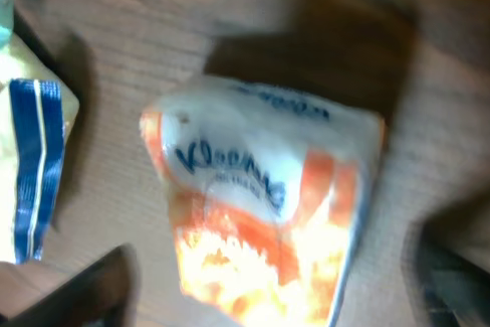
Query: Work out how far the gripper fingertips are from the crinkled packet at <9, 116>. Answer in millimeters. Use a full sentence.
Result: Right now, the crinkled packet at <9, 116> is 89 mm from the gripper tips.
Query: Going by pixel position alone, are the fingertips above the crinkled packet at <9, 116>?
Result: No.
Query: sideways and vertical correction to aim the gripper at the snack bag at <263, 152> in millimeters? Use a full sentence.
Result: To center the snack bag at <263, 152> on the tool axis, the gripper moves 1 mm right and 41 mm up.
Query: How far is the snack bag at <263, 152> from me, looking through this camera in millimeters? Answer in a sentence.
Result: The distance from the camera to the snack bag at <263, 152> comes out to 70 mm.
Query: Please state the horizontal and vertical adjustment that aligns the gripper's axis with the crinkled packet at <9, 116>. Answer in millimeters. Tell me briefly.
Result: It's 78 mm left and 38 mm up.
